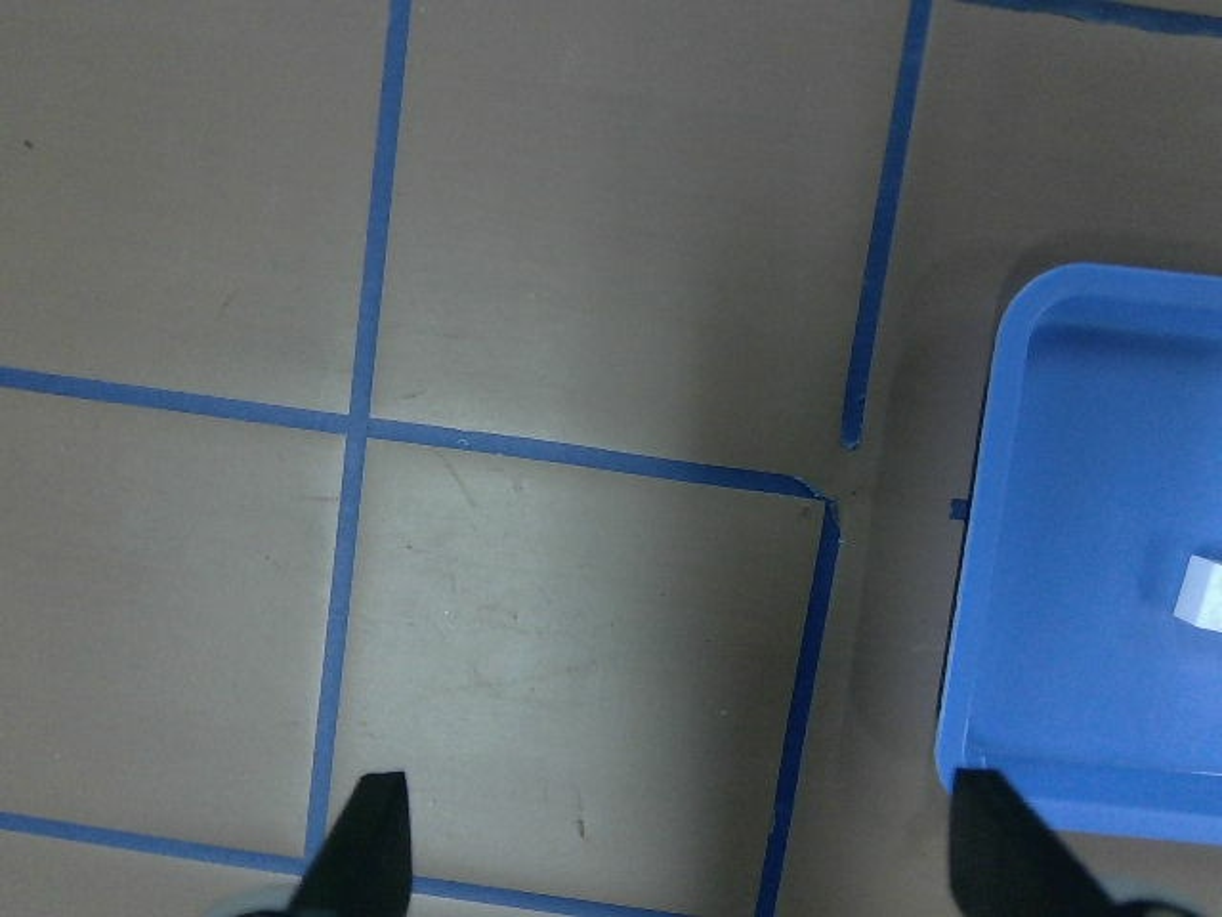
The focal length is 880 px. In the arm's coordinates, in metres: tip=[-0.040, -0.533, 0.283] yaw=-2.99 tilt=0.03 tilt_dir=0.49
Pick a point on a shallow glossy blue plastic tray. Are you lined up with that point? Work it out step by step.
Shallow glossy blue plastic tray: pixel (1079, 688)
Where the gripper would land: (656, 511)
Gap right in the image ≈ 0.215 m
Gap up in the image ≈ -0.091 m
Image right, in the arm's axes = (cos(yaw), sin(yaw)) = (cos(-2.99), sin(-2.99)) = (-0.989, -0.151)
Image up, in the arm's axes = (-sin(yaw), cos(yaw)) = (0.151, -0.989)
Move = gap right · image right + gap up · image up = 0.215 · (-0.989, -0.151) + (-0.091) · (0.151, -0.989) = (-0.226, 0.058) m
New position = tip + move = (-0.040, -0.533) + (-0.226, 0.058) = (-0.266, -0.475) m
Distance to move = √((-0.226)² + 0.058²) = 0.233 m
Lined up (within 0.02 m)? 0.233 ≥ 0.02, so no
